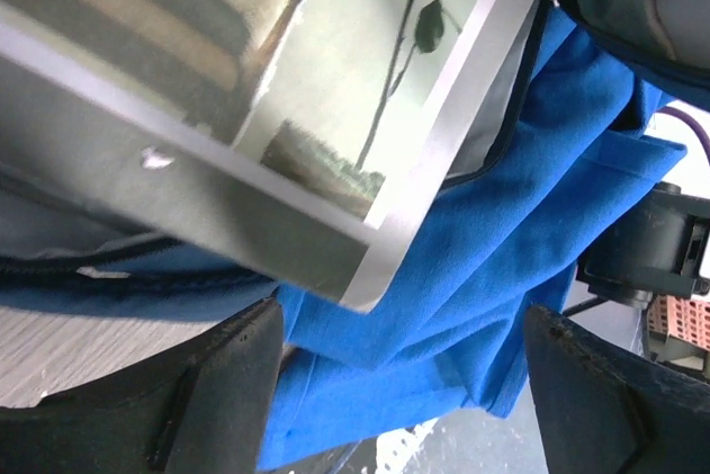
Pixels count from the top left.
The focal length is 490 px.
the royal-blue cloth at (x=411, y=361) approach depth from the fingertips = 6.4 cm.
sideways move to the royal-blue cloth = Right 0.4 cm.
